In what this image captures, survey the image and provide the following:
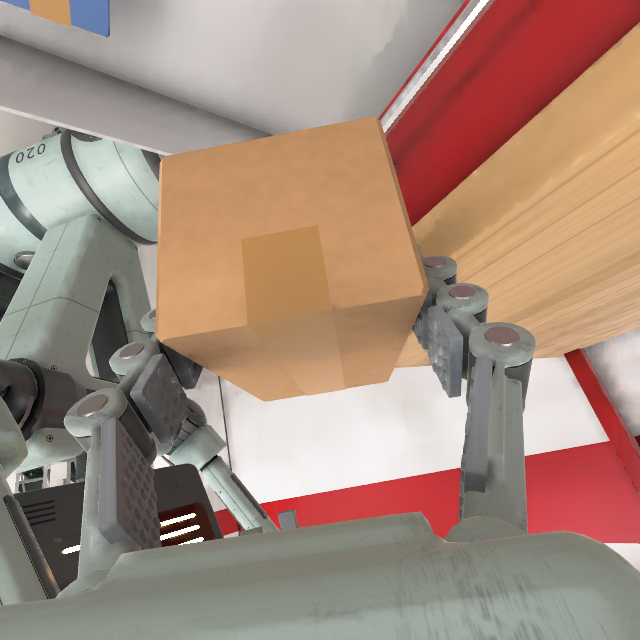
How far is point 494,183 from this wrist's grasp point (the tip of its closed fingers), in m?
0.15

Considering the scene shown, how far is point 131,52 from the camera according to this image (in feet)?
1.13

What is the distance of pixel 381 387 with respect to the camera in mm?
1361

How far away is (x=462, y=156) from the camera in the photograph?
26.0cm

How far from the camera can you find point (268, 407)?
2.14 metres

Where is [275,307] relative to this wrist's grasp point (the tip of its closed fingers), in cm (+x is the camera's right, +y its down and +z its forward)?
(-0.4, 0.5, -5.0)

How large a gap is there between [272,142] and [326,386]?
128 mm

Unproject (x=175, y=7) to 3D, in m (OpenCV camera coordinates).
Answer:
(-0.132, -0.284, 0.321)

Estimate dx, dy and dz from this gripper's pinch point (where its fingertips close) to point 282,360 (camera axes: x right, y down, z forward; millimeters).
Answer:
(-7, 24, -11)

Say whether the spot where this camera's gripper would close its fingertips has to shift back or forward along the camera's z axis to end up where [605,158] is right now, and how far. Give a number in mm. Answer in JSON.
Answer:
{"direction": "forward", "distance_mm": 35}

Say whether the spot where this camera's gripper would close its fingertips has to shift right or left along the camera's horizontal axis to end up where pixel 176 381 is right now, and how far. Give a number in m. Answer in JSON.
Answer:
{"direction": "left", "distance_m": 0.039}

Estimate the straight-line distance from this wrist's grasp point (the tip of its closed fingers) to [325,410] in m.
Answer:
1.57

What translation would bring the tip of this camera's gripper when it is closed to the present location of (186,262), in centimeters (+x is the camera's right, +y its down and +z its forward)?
(-3.3, -0.9, -4.1)

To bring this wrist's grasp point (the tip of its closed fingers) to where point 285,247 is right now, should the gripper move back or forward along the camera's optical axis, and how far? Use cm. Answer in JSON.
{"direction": "back", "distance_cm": 4.3}

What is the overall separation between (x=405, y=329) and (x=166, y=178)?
0.10 metres

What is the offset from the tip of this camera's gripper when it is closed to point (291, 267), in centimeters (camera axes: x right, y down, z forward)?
(0.0, -0.7, -4.6)

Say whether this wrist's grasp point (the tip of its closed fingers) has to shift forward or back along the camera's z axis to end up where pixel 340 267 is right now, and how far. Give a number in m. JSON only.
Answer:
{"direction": "back", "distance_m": 0.047}

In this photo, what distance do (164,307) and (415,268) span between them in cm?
7.3

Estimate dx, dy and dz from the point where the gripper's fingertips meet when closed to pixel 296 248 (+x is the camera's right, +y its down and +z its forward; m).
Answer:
(0.001, -0.013, -0.043)

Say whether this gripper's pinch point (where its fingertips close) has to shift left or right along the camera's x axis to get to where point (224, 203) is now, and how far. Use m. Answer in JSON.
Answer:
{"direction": "left", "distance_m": 0.023}
